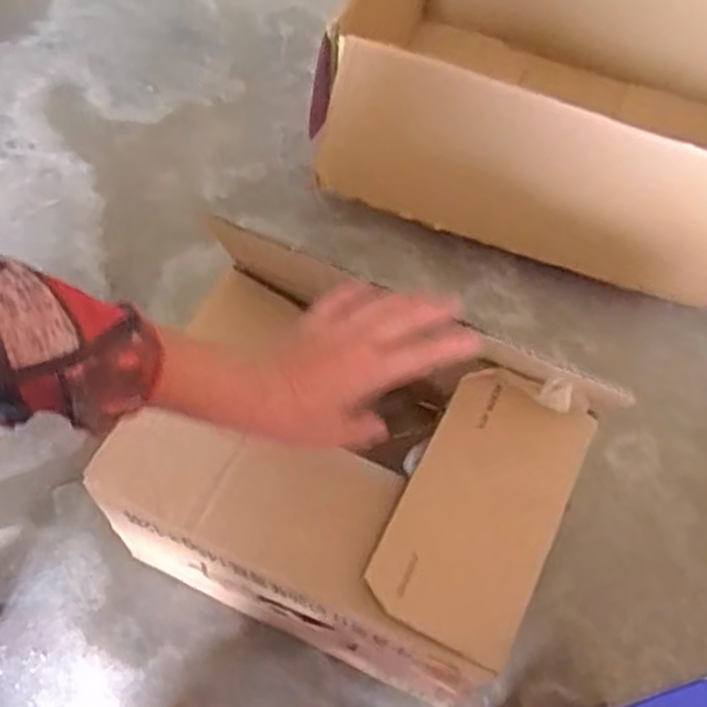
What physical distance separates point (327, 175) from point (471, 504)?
444 mm

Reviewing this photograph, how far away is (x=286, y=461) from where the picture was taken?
0.579 metres

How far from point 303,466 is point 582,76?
2.446ft

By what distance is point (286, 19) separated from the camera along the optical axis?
1.122 m

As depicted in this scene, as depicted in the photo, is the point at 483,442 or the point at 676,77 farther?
the point at 676,77

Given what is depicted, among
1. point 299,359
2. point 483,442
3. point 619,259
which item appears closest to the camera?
point 299,359

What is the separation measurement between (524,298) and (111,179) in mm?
517

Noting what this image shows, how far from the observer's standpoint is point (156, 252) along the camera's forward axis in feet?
3.044

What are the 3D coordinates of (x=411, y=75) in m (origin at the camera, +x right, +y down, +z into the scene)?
(0.053, -0.259, 0.778)

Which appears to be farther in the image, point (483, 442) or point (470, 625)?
point (483, 442)

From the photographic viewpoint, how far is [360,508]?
560mm

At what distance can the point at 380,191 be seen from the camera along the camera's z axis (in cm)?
86.0

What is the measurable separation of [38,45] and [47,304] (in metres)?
0.865

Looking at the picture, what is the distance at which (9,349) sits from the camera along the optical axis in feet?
1.099

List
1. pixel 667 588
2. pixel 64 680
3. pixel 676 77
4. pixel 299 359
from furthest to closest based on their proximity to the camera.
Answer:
pixel 676 77, pixel 667 588, pixel 64 680, pixel 299 359

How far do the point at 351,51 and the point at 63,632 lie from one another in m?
0.625

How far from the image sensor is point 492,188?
32.42 inches

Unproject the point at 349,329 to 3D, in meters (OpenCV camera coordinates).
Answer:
(-0.003, -0.014, 0.494)

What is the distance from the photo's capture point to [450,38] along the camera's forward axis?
43.07 inches

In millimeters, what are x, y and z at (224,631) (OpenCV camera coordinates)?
(-120, 260, 704)

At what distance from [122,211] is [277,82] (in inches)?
10.98

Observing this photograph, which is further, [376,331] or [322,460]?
[322,460]

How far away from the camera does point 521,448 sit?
1.962 ft
